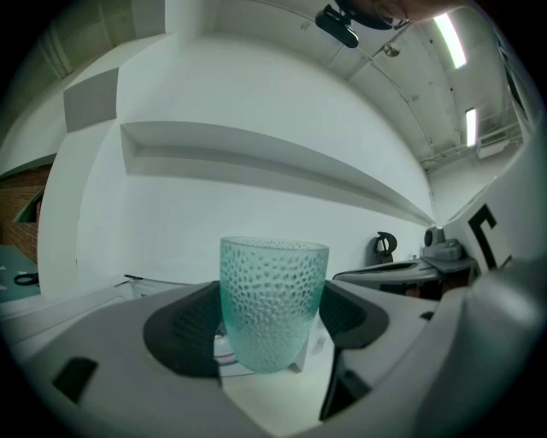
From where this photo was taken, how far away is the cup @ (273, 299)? 0.055 m
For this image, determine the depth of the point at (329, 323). 0.061 m
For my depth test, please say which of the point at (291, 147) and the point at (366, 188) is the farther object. the point at (366, 188)
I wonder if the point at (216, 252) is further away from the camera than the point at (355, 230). no
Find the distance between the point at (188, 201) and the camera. 0.437 m
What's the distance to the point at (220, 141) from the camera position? 0.444 m
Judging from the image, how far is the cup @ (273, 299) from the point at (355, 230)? 0.841 m
